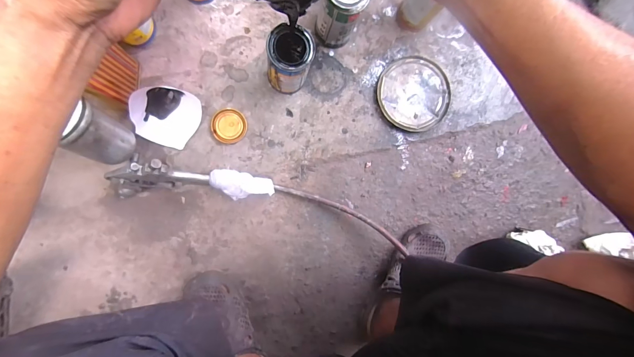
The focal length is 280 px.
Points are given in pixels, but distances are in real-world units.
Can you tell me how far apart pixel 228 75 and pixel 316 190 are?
284 millimetres

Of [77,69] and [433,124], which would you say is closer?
[77,69]

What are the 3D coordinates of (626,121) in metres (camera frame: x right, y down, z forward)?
(0.196, -0.036, 0.180)

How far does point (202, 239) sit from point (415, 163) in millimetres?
465

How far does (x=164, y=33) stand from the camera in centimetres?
53.7

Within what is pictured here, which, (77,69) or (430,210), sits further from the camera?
(430,210)

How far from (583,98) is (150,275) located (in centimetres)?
66.5

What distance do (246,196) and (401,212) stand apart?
32.6 centimetres

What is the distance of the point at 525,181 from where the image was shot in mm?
639

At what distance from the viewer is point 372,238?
60.9 centimetres

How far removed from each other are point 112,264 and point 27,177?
428 millimetres

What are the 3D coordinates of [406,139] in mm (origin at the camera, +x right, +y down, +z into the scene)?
(187, -82, 595)

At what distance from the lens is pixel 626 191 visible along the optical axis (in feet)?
0.648

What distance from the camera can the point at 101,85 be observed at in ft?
1.493

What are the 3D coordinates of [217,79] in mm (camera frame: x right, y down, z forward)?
(-191, -191, 547)

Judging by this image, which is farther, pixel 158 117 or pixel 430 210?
pixel 430 210

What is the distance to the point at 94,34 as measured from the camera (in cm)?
19.3

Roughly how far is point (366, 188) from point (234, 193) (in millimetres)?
267

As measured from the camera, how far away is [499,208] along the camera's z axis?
2.092ft

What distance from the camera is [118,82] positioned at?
484 millimetres

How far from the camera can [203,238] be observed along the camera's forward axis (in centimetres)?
56.1
